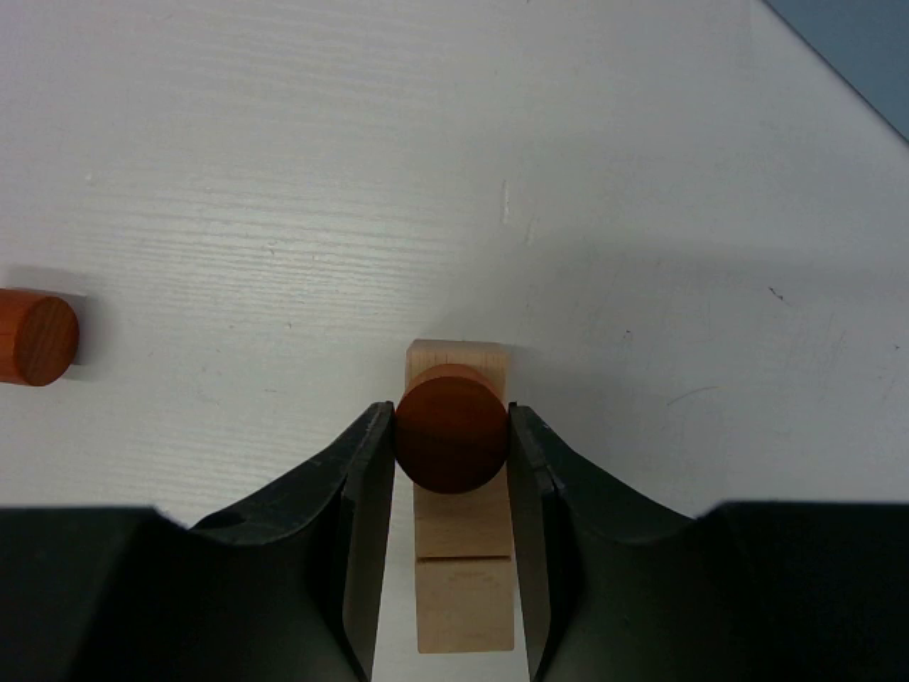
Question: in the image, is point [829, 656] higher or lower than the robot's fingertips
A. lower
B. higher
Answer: A.

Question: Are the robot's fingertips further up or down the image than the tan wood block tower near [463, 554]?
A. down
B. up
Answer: B.

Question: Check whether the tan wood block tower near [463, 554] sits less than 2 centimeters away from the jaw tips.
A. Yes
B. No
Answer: B.

